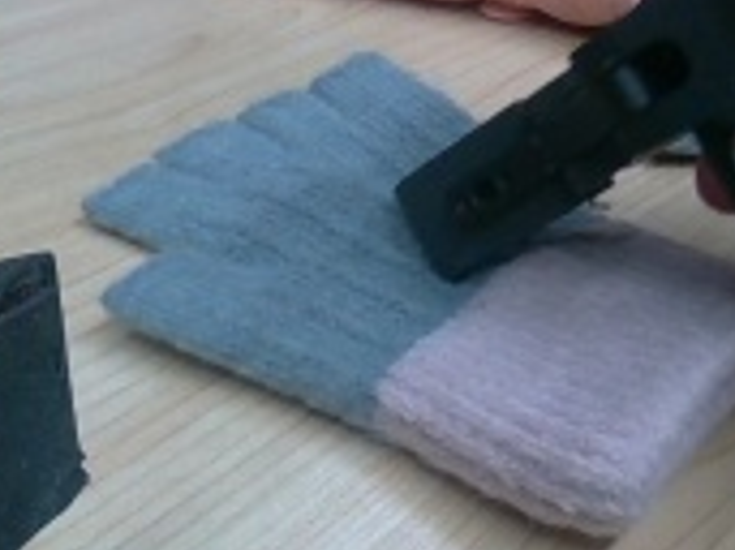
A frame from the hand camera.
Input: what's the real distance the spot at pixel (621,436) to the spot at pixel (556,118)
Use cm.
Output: 5.6 cm
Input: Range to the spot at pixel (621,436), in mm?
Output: 150 mm
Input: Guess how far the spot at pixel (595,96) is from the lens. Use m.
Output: 0.154 m
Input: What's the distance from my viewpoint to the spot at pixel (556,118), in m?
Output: 0.163 m
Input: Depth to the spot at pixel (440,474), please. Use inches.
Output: 6.7 in
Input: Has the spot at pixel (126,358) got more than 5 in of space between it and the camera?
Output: yes
